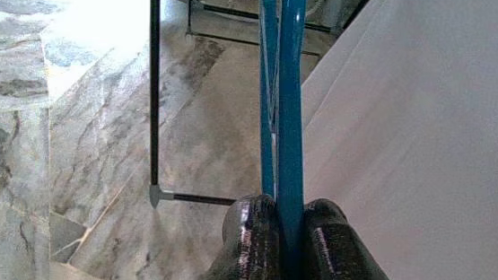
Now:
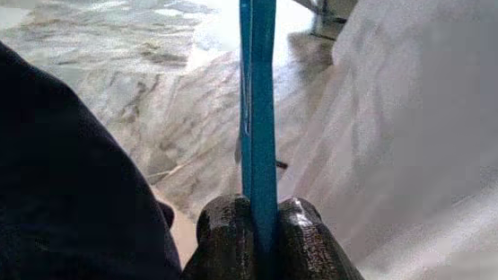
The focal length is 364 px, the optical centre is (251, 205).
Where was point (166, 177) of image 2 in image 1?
[79, 247]
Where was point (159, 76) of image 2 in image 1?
[17, 114]
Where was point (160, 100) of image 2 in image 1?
[32, 148]
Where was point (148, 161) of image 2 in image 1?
[48, 233]
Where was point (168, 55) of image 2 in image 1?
[18, 81]
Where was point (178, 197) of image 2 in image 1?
[102, 268]
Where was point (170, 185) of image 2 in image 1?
[87, 256]
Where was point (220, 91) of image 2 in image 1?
[104, 120]
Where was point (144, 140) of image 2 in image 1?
[32, 206]
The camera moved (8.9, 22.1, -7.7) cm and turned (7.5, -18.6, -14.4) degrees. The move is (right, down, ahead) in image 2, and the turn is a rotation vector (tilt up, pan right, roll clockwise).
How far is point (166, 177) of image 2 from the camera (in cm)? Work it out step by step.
Same point in image 1: (79, 247)
Lens distortion: small
Without the rotation = (79, 247) rotated by (-7.5, 18.6, 14.4) degrees = (196, 263)
Shift in y = 263 - 177 = 86 px
Pixels from centre = 263 - 205 = 58 px
Depth = (focal length * move down - pixels from centre * move ahead) / shift = (364 * 22.1 - 58 * (-7.7)) / 86 = (8044.4 - (-446.6)) / 86 = 8491 / 86 = 98.7 cm
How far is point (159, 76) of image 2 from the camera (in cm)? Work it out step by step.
Same point in image 1: (17, 114)
Lens distortion: small
Without the rotation = (17, 114) rotated by (-7.5, 18.6, 14.4) degrees = (181, 138)
Shift in y = 138 - 76 = 62 px
Pixels from centre = 138 - 205 = -67 px
Depth = (focal length * move down - pixels from centre * move ahead) / shift = (364 * 22.1 - (-67) * (-7.7)) / 62 = (8044.4 - 515.9) / 62 = 7528.5 / 62 = 121.4 cm
